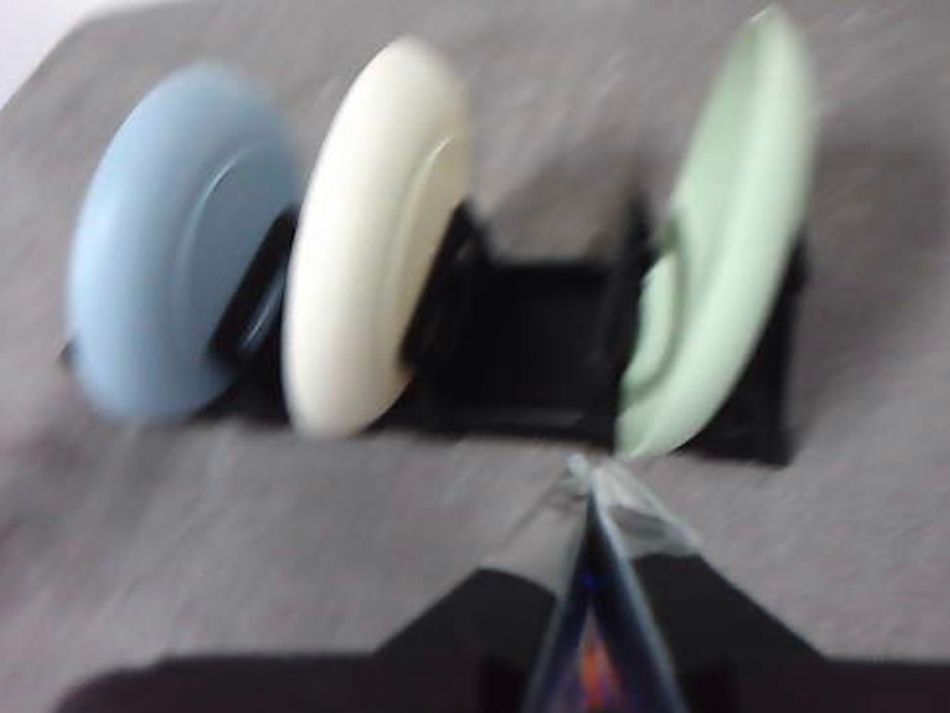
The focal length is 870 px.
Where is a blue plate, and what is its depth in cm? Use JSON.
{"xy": [194, 182], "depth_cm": 42.3}
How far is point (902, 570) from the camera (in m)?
0.361
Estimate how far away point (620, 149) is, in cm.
56.7
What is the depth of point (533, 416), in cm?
43.8
